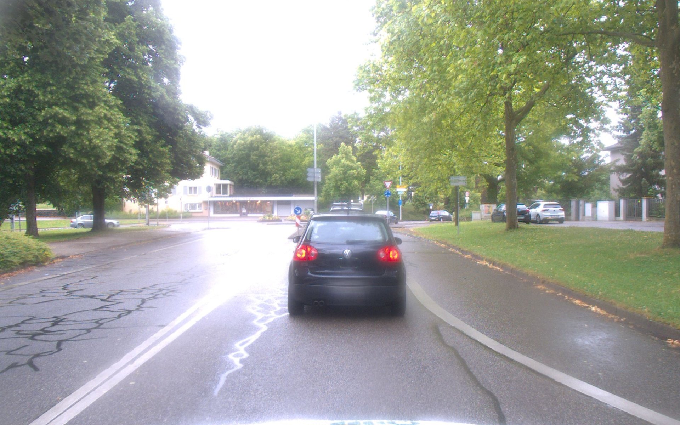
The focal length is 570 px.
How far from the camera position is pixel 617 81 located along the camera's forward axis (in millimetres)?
27430

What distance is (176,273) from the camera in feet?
46.5

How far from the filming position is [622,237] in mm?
19825

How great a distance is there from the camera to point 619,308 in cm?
902

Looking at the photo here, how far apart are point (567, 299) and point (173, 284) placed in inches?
308

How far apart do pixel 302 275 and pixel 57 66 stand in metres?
6.24

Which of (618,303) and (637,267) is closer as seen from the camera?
(618,303)

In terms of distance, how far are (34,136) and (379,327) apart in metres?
23.5

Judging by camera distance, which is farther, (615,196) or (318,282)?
(615,196)

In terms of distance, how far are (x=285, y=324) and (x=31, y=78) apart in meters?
23.7

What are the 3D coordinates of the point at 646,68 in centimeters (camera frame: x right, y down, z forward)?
(980, -435, 1863)

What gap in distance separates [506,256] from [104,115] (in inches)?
810

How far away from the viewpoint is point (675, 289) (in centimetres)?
962

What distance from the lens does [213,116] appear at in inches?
1455

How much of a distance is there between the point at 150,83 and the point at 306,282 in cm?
2920

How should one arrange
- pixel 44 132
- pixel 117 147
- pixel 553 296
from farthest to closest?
pixel 117 147 → pixel 44 132 → pixel 553 296

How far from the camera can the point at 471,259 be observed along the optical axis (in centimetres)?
1929

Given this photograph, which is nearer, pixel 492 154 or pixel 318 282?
pixel 318 282

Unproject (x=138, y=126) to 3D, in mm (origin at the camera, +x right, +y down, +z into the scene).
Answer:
(-11312, -4312, 31203)

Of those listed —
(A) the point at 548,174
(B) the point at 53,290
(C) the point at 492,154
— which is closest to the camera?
(B) the point at 53,290

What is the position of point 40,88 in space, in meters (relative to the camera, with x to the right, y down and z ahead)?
(-13.89, -5.26, 26.07)

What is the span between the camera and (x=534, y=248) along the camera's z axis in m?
19.6

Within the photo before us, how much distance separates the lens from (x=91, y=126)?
2705cm
